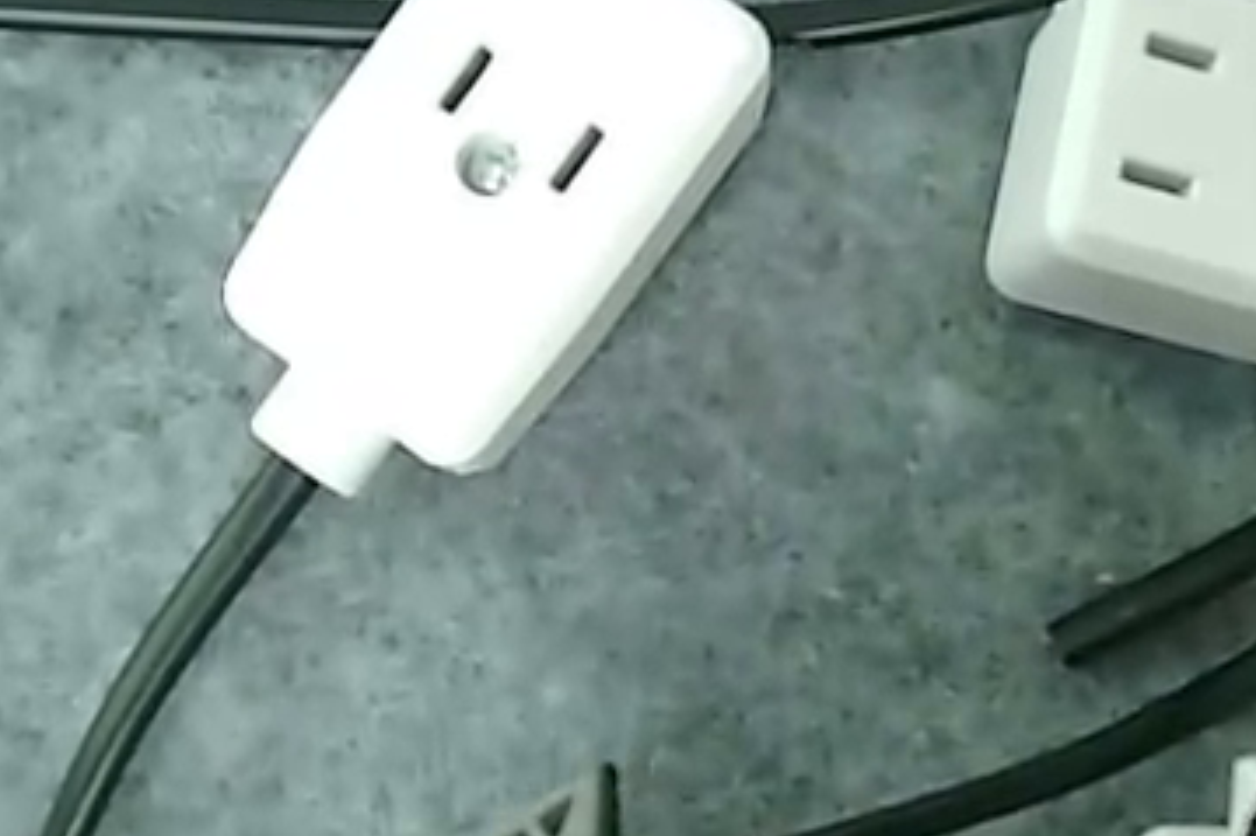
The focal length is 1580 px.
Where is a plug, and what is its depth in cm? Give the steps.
Location: (565, 85)
Edge pixels: (330, 102), (620, 310)
Size in the image = sqrt((620 - 330)^2 + (310 - 102)^2) = 357 px
Real size: about 2.6 cm
Depth = focal length * real size / size in the image = 1580 * 2.6 / 357 = 11.5 cm
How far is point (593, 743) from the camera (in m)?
0.138
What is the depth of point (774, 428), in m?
0.137
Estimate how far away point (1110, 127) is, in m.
0.125
